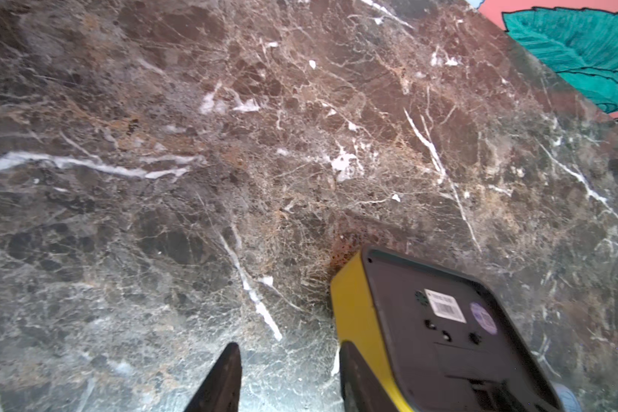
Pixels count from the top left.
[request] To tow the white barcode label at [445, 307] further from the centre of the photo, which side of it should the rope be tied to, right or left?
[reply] right
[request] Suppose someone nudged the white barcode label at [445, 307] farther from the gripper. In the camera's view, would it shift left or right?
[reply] right
